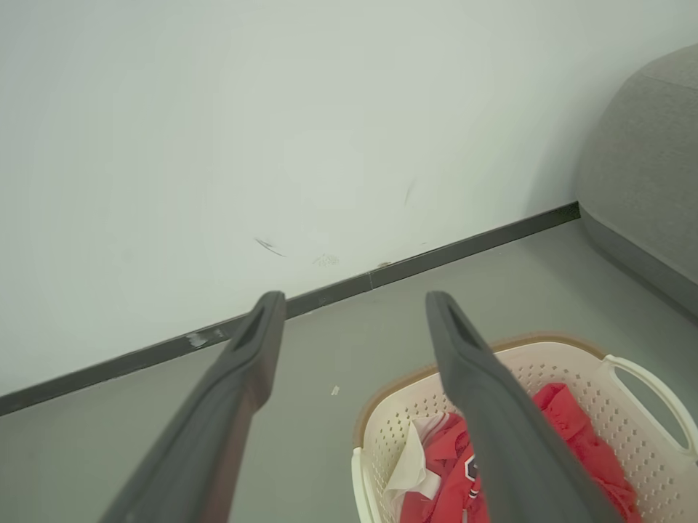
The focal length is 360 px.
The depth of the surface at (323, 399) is 54.9 centimetres.
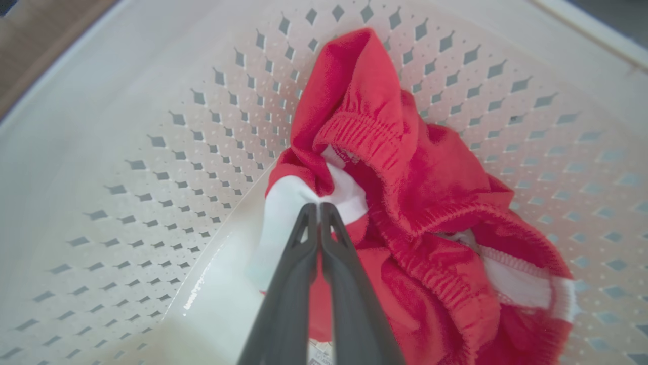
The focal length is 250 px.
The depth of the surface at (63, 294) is 10.7 centimetres.
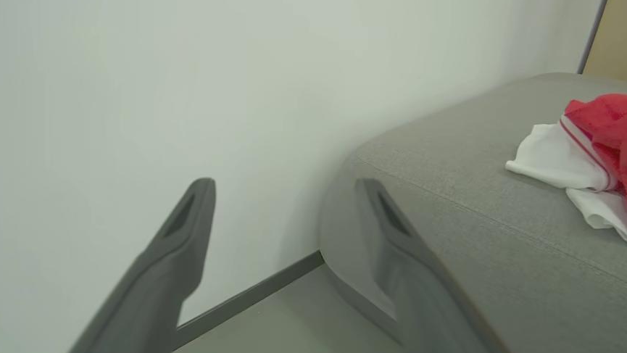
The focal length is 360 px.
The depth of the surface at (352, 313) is 71.4 centimetres.
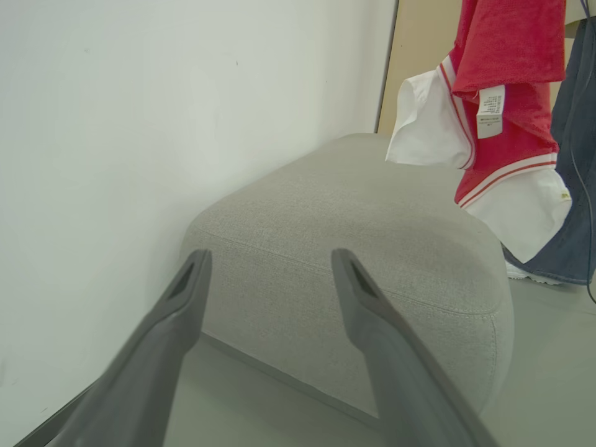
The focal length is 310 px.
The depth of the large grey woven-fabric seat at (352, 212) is 53.4 centimetres.
